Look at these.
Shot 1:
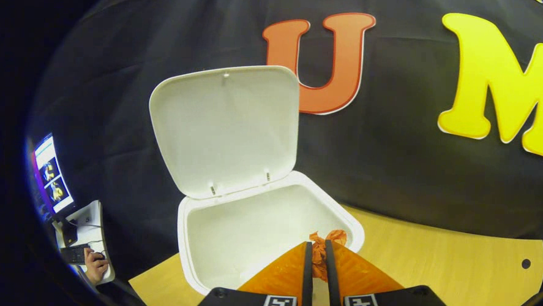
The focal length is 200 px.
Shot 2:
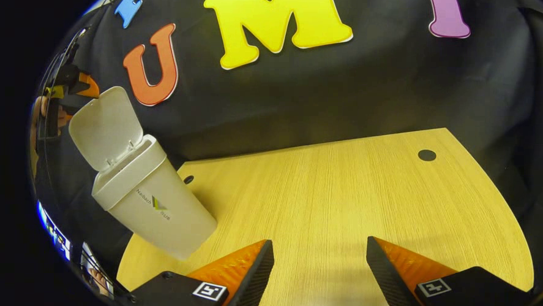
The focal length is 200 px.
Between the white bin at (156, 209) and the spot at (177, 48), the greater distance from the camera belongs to the spot at (177, 48).
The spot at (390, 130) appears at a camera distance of 21.3 inches.
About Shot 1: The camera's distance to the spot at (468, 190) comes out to 10.8 inches.
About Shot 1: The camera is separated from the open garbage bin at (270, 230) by 14.2 inches.
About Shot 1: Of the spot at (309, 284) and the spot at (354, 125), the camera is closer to the spot at (309, 284).
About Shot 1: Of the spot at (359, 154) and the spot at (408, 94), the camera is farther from the spot at (359, 154).
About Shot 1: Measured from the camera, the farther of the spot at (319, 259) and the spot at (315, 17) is the spot at (315, 17).
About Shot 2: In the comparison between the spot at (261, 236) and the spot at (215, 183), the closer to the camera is the spot at (261, 236).
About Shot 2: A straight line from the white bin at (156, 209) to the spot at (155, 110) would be 19.3 inches long.
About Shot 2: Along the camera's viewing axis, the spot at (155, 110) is 26.2 inches out.
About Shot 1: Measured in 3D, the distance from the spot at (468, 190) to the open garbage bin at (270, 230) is 18.6 inches.
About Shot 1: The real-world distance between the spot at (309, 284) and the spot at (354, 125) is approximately 16.7 inches.
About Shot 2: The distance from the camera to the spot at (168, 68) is 21.7 inches.
